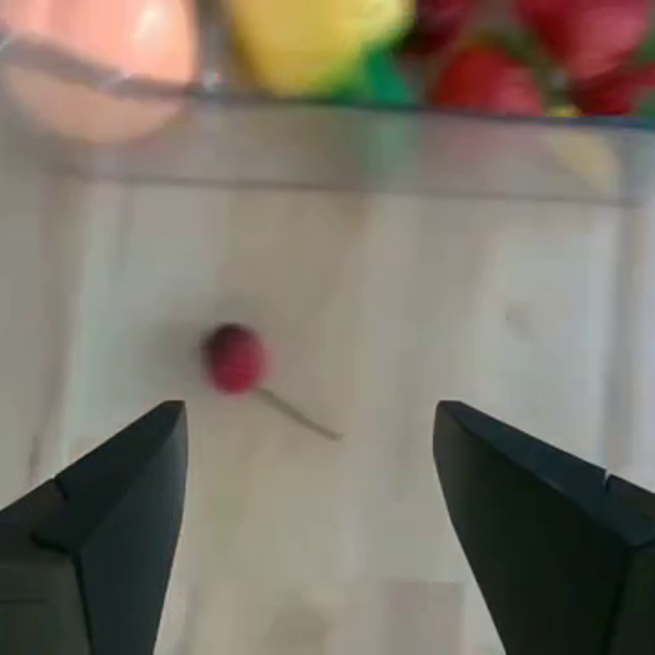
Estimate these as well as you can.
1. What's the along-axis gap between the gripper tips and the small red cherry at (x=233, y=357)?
0.061 m
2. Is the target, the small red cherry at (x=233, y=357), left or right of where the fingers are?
Left
